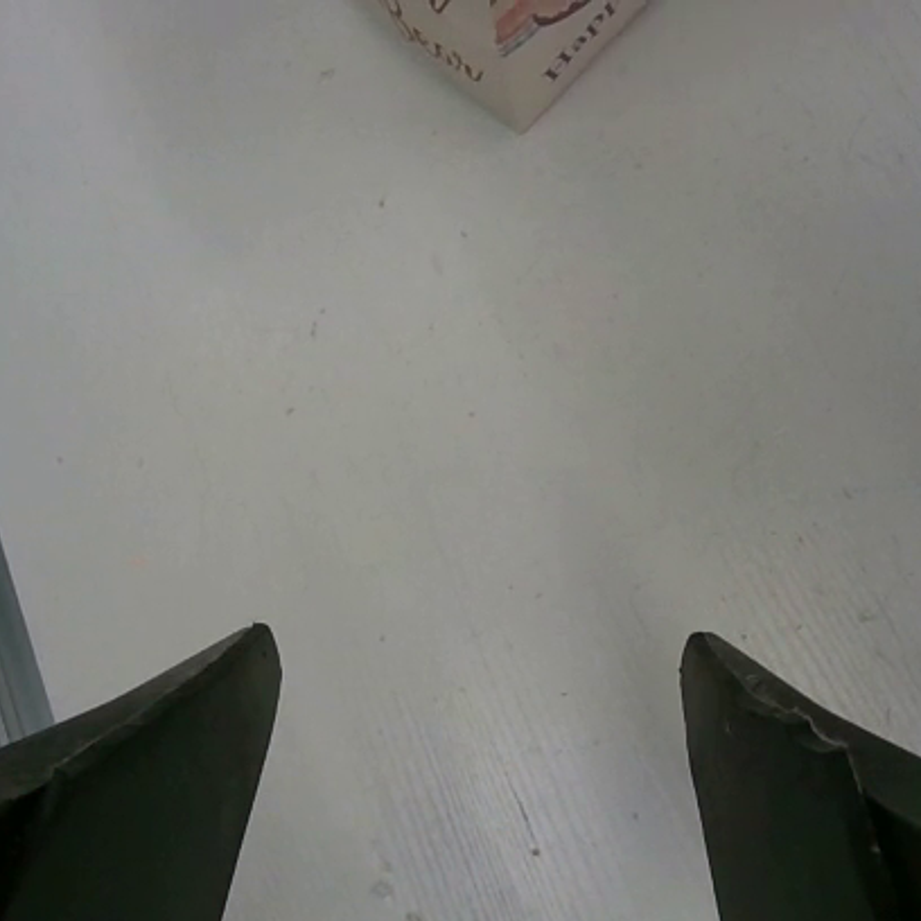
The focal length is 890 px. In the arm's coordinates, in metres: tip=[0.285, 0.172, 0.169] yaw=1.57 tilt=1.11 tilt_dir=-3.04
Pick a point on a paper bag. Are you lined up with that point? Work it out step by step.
Paper bag: at (511, 50)
Going straight down, the gripper lands at: (585, 698)
Error right in the picture ≈ -0.017 m
Error up in the picture ≈ 0.215 m
Picture right, in the arm's axes = (cos(yaw), sin(yaw)) = (cos(1.57), sin(1.57)) = (0.001, 1.000)
Picture up, in the arm's axes = (-sin(yaw), cos(yaw)) = (-1.000, 0.001)
Move = error right × picture right + error up × picture up = -0.017 × (0.001, 1.000) + 0.215 × (-1.000, 0.001) = (-0.215, -0.017) m
New position = tip + move = (0.285, 0.172) + (-0.215, -0.017) = (0.070, 0.155) m
Length of the move = √((-0.215)² + (-0.017)²) = 0.216 m
Lined up (within 0.02 m)? 0.216 ≥ 0.02, so no
